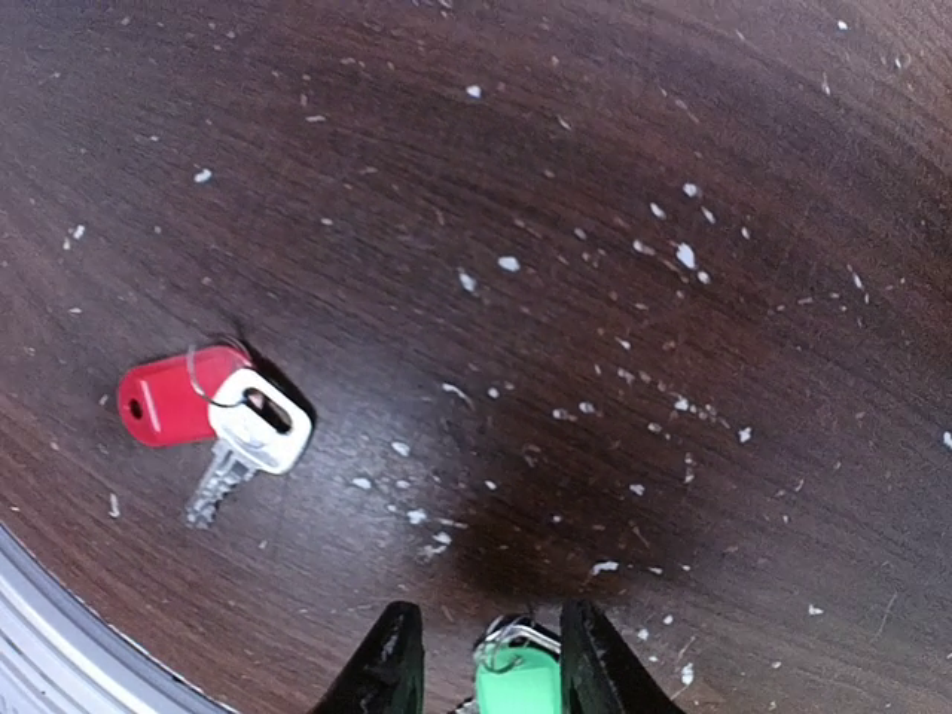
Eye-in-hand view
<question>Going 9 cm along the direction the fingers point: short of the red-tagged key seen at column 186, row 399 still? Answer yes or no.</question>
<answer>No.</answer>
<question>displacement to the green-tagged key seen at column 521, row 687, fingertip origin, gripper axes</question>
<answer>Along the gripper's own axes, the green-tagged key seen at column 521, row 687 is offset from the fingertips by 1 cm right, 4 cm down and 0 cm forward.</answer>
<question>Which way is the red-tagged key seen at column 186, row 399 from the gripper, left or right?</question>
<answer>Relative to the end effector, the red-tagged key seen at column 186, row 399 falls on the left.</answer>
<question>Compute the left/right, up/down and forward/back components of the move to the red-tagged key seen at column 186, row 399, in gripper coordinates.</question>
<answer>The fingertips will meet the red-tagged key seen at column 186, row 399 after a gripper-frame move of 8 cm left, 3 cm up and 4 cm forward.</answer>
